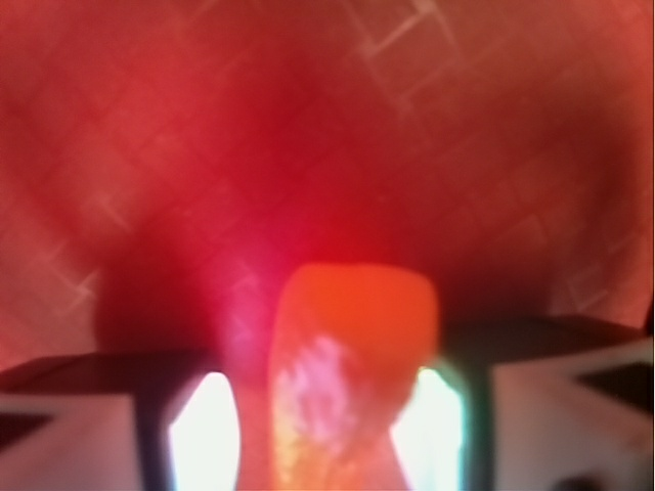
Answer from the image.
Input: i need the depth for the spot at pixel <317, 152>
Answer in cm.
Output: approximately 5.9 cm
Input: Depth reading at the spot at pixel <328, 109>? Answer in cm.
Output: approximately 5.6 cm
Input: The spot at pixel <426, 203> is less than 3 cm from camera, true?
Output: no
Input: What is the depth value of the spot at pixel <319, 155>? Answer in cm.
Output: approximately 5.9 cm
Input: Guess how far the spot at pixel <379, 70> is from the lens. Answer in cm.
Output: approximately 5.4 cm
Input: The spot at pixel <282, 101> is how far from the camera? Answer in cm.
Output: approximately 5.6 cm
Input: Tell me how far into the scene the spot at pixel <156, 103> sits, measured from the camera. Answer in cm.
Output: approximately 5.6 cm
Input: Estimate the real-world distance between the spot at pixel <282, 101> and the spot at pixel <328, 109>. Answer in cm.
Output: approximately 0.8 cm
